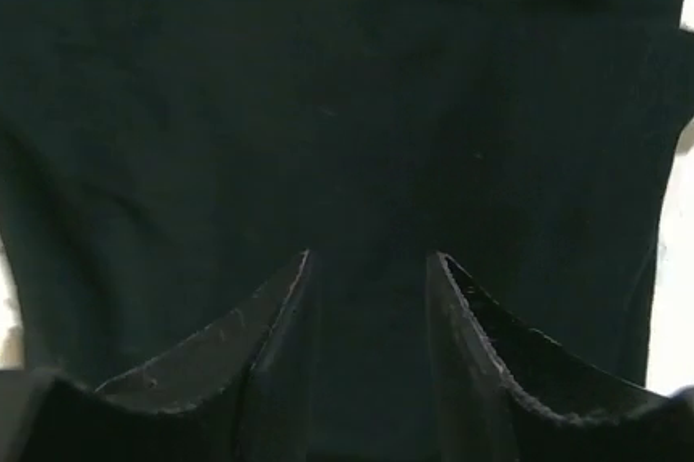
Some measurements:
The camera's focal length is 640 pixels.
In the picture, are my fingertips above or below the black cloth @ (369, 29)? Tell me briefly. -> The fingertips appear below the black cloth @ (369, 29) in the picture.
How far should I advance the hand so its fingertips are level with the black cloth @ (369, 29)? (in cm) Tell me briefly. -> Close to 8.0 cm.
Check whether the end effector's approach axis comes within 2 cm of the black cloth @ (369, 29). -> Yes
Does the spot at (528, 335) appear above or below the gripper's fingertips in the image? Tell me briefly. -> The spot at (528, 335) appears below the gripper's fingertips in the image.
